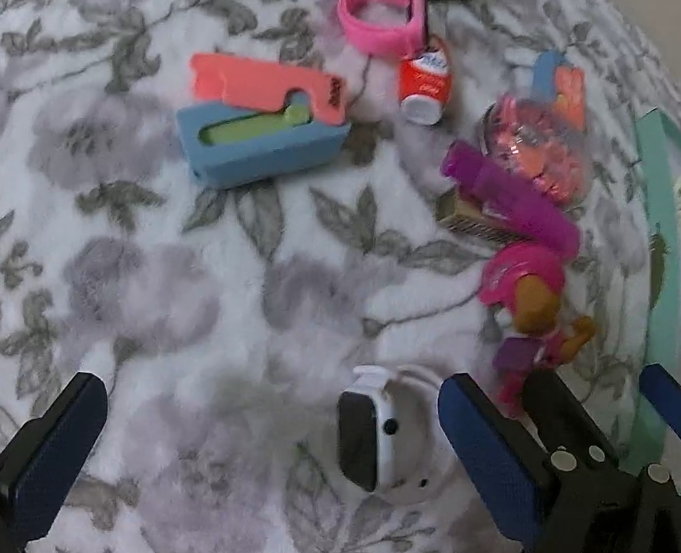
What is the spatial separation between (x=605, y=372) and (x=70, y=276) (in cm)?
29.6

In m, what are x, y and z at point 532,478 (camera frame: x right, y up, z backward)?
(0.042, -0.041, -0.068)

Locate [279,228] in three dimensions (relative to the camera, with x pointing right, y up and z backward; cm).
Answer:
(-2.6, 2.0, -16.7)

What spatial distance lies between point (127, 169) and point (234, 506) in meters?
0.153

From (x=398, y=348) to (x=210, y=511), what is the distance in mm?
107

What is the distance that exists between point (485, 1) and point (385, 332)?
0.864 ft

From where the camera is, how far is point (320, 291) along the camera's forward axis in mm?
167

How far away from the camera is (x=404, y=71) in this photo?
7.32 inches

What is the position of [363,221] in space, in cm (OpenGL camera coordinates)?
(1.0, 2.5, -17.7)

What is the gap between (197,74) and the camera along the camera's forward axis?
0.150 metres

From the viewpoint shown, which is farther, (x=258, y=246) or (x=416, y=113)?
(x=416, y=113)

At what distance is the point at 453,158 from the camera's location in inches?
6.36

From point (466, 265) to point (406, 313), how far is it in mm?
41

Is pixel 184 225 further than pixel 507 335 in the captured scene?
No

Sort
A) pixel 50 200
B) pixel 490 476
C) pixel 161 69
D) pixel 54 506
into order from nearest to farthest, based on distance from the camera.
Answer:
pixel 54 506
pixel 490 476
pixel 50 200
pixel 161 69

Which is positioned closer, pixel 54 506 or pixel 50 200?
pixel 54 506

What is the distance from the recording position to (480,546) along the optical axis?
0.166 m

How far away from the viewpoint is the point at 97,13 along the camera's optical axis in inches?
6.31

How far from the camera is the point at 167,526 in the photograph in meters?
0.131

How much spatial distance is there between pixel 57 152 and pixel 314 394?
0.161m

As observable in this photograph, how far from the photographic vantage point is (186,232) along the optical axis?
0.155 metres

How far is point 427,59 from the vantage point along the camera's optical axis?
18.4 centimetres

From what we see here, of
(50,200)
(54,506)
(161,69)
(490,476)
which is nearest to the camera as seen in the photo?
(54,506)
